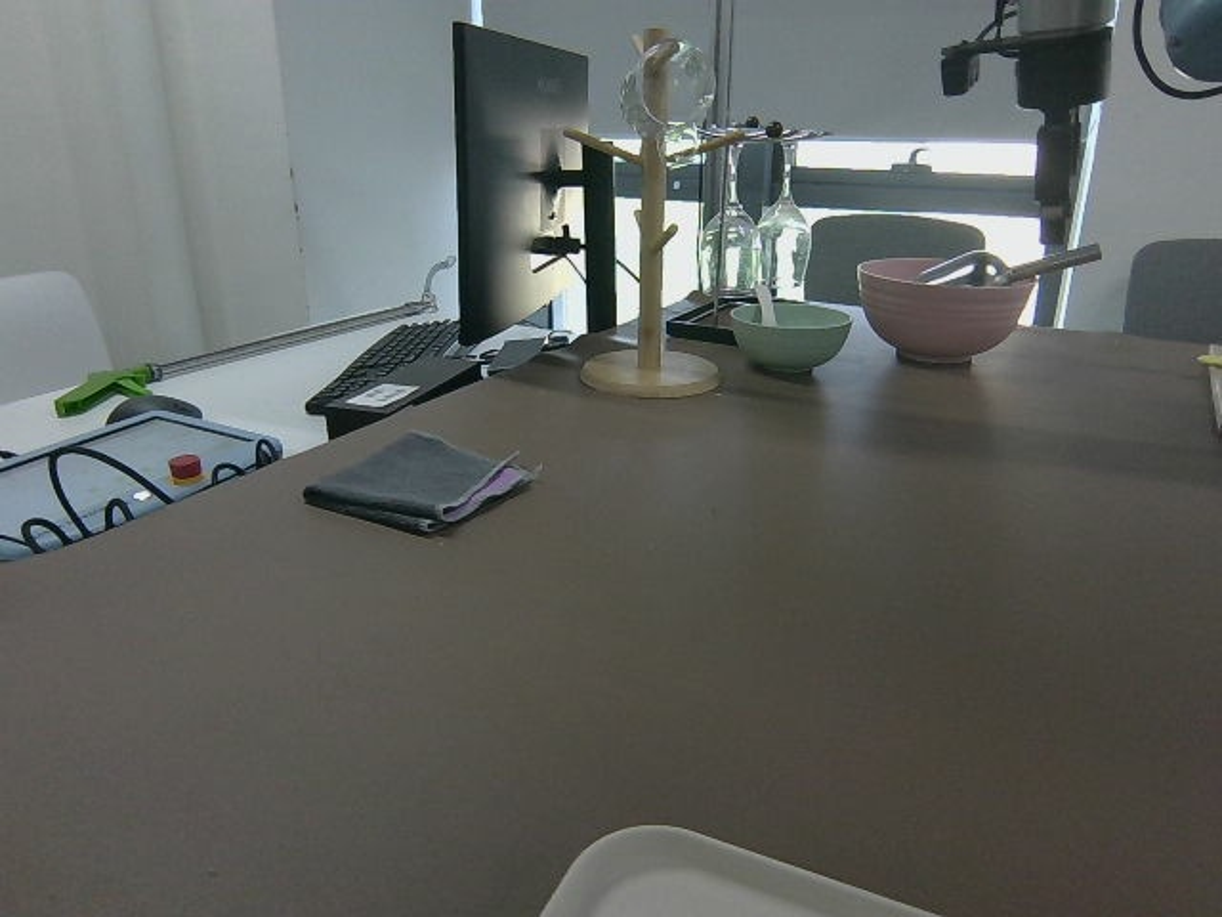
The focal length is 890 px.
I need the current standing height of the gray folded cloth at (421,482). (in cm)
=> In this pose, the height of the gray folded cloth at (421,482) is 1.7 centimetres.
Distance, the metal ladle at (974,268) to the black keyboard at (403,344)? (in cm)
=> The real-world distance between the metal ladle at (974,268) and the black keyboard at (403,344) is approximately 80.3 centimetres.
